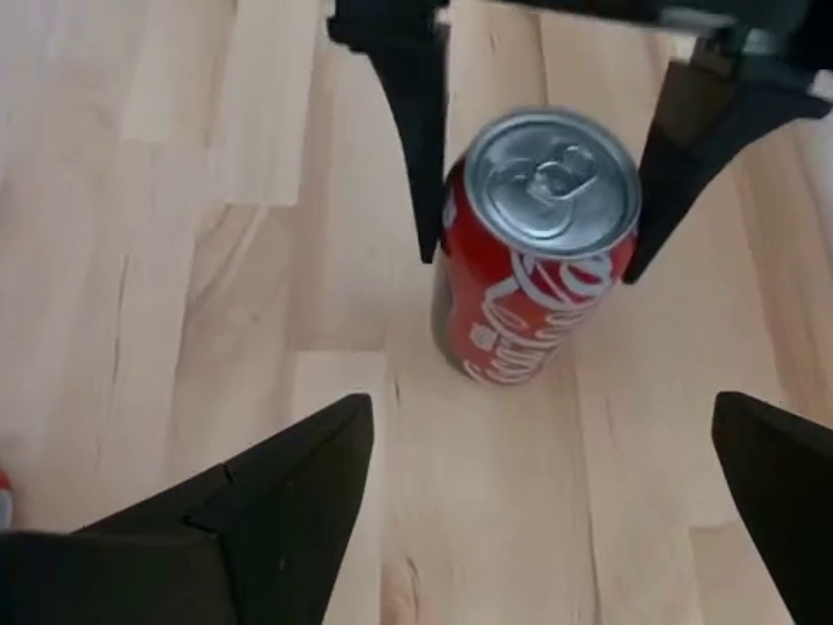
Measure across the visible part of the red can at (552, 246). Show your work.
Real size ≈ 5.9 cm
Opposite edges: (443, 246), (634, 246)
Apparent size = 634 - 443 = 191 px
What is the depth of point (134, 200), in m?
0.274
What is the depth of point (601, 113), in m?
0.343
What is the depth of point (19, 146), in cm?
27.6
